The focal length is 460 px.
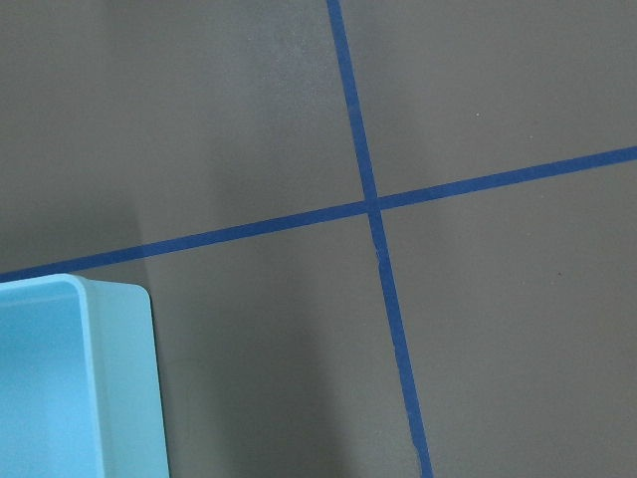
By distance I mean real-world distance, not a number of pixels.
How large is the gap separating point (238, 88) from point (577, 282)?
311 millimetres

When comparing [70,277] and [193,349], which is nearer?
[70,277]

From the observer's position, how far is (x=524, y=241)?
35.7cm

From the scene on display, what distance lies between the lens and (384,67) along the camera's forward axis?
1.229 ft

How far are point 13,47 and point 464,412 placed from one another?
48.4 cm

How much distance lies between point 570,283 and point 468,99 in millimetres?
165

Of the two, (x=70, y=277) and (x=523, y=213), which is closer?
(x=70, y=277)

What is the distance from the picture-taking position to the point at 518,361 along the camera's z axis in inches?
13.84

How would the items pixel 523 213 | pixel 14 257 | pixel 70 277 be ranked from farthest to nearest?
pixel 14 257 > pixel 523 213 > pixel 70 277

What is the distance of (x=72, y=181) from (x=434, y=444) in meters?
0.361

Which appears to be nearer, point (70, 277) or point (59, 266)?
point (70, 277)

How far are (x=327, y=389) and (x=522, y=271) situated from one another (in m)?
0.177

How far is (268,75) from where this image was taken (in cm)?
38.0

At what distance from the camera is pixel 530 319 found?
1.159 feet

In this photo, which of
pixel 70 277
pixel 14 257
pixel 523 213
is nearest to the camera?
pixel 70 277

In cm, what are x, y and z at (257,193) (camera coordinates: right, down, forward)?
(-5.0, -3.6, 37.4)

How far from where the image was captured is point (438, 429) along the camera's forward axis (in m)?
0.352

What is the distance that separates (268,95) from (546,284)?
268 mm

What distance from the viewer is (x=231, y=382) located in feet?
1.196

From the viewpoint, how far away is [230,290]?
37.0 centimetres

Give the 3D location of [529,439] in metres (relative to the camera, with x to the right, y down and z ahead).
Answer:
(0.159, 0.153, 0.347)

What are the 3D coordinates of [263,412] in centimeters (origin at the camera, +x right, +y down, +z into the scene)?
(-4.4, 13.8, 36.1)

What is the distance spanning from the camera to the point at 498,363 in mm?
352
